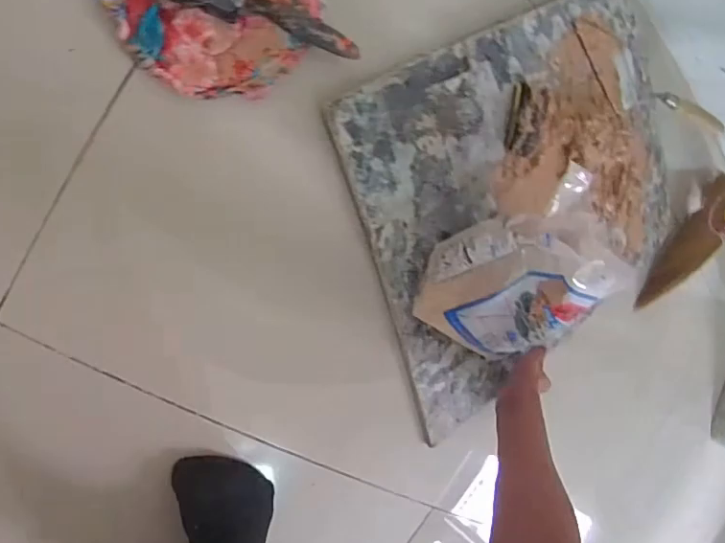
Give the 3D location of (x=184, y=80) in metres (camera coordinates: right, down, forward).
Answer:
(-0.137, -0.157, 0.446)

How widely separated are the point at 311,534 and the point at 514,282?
1.153 feet

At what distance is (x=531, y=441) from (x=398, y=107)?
340mm

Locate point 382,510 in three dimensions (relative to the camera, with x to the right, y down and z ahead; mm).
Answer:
(38, 287, 686)

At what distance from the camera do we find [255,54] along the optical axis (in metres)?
0.476

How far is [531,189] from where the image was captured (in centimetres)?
70.1

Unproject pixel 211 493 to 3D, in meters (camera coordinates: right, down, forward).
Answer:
(-0.141, 0.224, 0.550)

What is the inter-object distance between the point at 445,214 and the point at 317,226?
0.514 ft

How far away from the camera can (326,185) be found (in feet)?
1.796

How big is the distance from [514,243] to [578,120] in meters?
0.262

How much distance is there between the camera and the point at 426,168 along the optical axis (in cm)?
60.6

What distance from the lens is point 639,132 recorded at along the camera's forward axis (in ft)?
2.704

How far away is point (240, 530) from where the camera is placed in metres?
0.568

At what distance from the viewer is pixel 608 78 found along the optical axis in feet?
2.439

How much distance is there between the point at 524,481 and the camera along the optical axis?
485 millimetres

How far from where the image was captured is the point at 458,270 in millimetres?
578

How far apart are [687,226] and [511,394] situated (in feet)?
1.899
